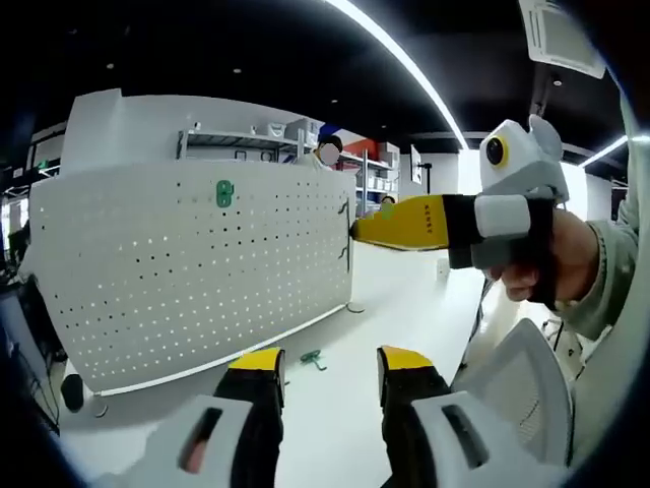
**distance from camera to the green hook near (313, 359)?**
37.7 cm

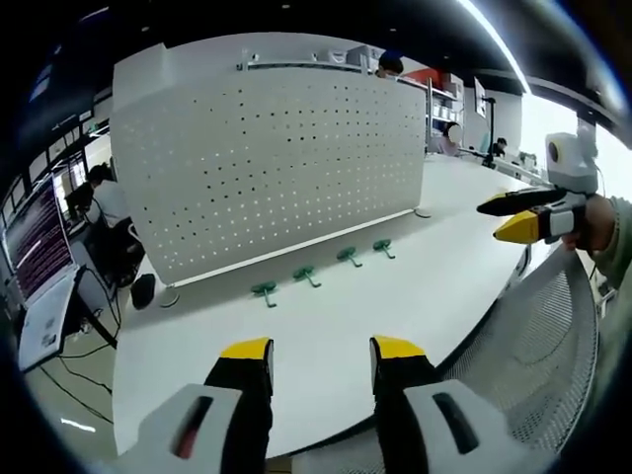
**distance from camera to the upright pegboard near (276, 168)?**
35.5 cm

